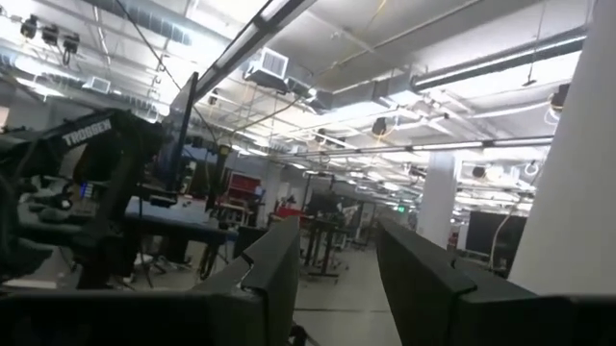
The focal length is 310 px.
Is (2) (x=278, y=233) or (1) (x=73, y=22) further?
(1) (x=73, y=22)

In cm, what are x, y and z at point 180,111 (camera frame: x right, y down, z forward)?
(-49.3, -24.4, 119.4)

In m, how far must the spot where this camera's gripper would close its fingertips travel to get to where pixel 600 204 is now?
0.145

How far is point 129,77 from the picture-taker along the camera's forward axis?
15.810 ft

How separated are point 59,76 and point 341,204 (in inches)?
188.26

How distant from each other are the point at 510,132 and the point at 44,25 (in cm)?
648.3

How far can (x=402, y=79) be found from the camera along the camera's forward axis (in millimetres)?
3530

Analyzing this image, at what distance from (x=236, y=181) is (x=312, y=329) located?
9.069 ft

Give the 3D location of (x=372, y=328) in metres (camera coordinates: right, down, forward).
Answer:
(0.692, 1.663, 3.352)

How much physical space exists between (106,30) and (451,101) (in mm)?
4568

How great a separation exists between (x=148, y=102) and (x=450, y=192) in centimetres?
490.2

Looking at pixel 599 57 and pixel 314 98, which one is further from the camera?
pixel 314 98

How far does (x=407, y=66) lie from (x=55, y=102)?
504.2cm

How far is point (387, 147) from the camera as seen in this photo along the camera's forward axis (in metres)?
5.213

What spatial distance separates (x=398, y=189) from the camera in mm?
5520

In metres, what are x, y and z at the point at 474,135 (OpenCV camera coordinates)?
(2.272, -0.540, 4.244)

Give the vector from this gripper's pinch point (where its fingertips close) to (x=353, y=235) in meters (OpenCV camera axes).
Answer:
(0.762, 1.041, 5.266)

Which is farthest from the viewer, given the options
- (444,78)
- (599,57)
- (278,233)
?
(444,78)

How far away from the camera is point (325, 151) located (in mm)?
5394

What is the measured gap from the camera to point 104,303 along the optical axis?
3.5cm

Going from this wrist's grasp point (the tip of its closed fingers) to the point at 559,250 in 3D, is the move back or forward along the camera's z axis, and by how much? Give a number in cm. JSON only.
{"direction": "forward", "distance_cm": 5.3}

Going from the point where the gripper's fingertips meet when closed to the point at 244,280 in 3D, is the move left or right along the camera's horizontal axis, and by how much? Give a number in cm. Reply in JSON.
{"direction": "left", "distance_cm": 2.3}

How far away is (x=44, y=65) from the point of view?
4560 mm

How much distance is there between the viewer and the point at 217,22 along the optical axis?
3451 millimetres

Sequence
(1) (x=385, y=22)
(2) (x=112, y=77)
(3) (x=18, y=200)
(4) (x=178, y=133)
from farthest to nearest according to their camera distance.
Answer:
(2) (x=112, y=77) > (1) (x=385, y=22) > (4) (x=178, y=133) > (3) (x=18, y=200)

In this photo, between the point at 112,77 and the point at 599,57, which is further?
the point at 112,77

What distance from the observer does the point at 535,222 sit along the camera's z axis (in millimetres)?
182
